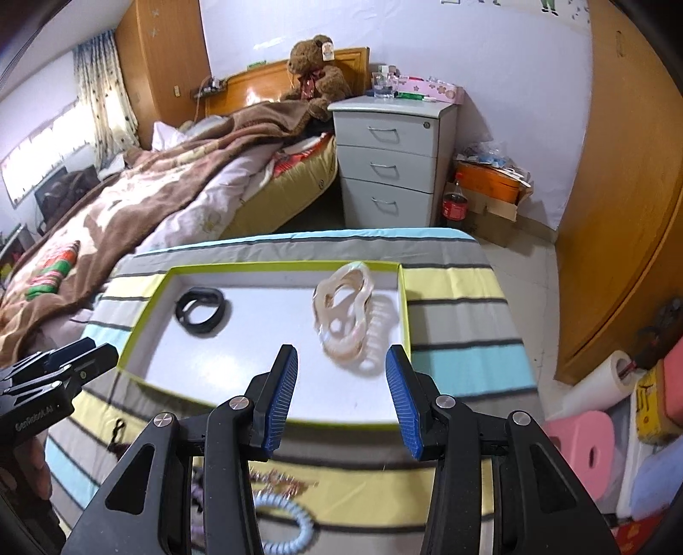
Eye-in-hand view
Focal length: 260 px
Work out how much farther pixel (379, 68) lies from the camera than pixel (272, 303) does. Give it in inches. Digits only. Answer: 25.8
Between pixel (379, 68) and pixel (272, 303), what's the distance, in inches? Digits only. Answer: 49.9
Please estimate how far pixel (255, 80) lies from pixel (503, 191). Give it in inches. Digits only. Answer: 62.5
